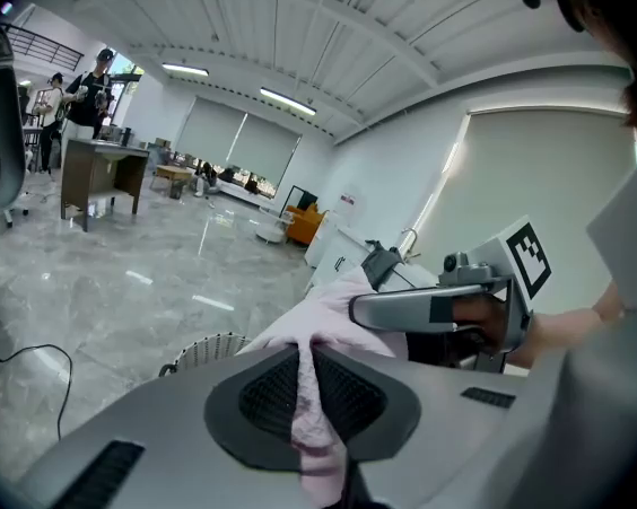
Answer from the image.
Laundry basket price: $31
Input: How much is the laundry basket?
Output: $31
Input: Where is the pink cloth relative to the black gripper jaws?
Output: The pink cloth is between the black gripper jaws.
Input: the point at column 183, row 175 further from lens than the basket at pixel column 204, row 350
Reply YES or NO.
Output: YES
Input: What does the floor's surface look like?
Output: shiny grey marble
Input: Give me the depth of the point at column 258, row 306. Give it in cm. Digits only.
Output: 120.4
Input: Find the distance between the point at column 416, row 315 and the camera. Give it in cm. Digits only.
Output: 10.5
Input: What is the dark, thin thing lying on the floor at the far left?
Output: a black cable
Input: How far is the point at column 307, row 149 from where the picture was taken, in cm? Digits only.
Output: 372.5
